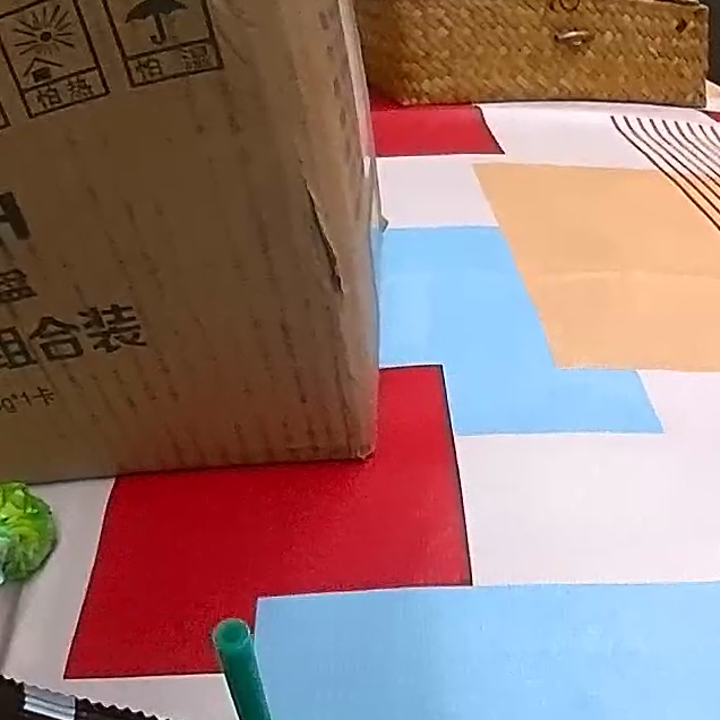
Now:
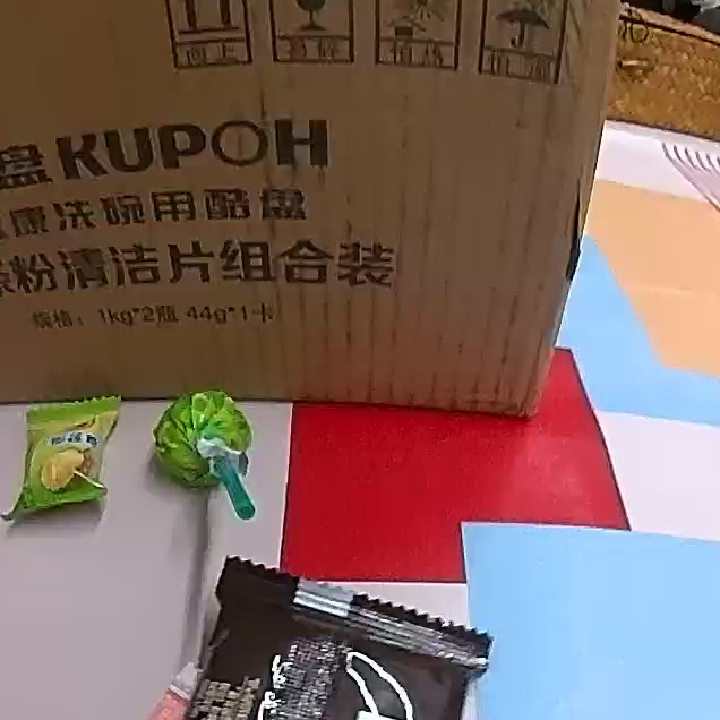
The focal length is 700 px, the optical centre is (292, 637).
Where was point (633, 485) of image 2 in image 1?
[483, 525]
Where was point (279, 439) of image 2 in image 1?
[91, 521]
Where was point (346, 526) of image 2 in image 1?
[138, 614]
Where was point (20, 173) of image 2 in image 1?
out of view
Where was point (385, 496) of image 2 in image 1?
[183, 575]
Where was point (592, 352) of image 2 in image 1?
[467, 365]
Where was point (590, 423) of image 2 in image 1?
[445, 454]
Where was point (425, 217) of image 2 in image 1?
[147, 263]
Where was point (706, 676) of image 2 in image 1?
out of view
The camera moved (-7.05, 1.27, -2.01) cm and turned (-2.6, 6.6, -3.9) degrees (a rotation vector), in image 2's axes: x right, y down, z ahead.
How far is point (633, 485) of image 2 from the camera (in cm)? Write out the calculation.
Match in image 1: (483, 525)
Lens distortion: too large to triangulate
Depth ≈ 18.6 cm
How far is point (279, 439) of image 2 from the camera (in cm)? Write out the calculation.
Match in image 1: (91, 521)
Lens distortion: too large to triangulate
Depth ≈ 19.9 cm
